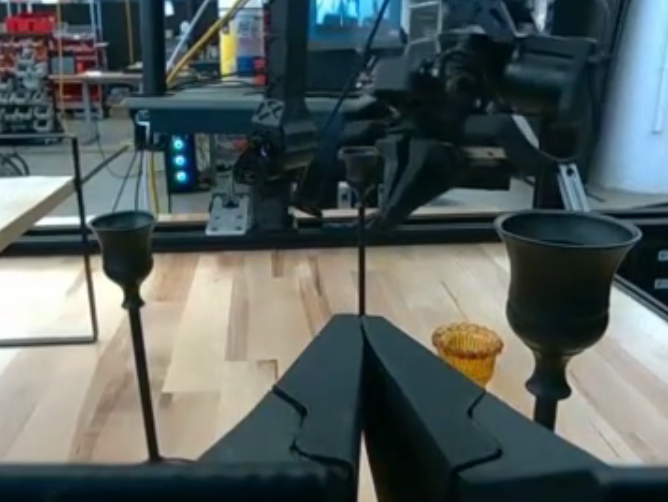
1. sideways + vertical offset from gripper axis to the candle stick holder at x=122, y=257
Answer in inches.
The sideways and vertical offset from the gripper's axis to the candle stick holder at x=122, y=257 is 4in left and 2in down.
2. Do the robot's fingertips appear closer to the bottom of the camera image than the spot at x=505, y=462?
No.
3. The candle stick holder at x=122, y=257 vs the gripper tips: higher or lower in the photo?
In the photo, the candle stick holder at x=122, y=257 appears higher than the gripper tips.
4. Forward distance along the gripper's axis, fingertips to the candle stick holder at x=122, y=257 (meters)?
The remaining forward travel before the fingers are even with the candle stick holder at x=122, y=257 is 0.17m.
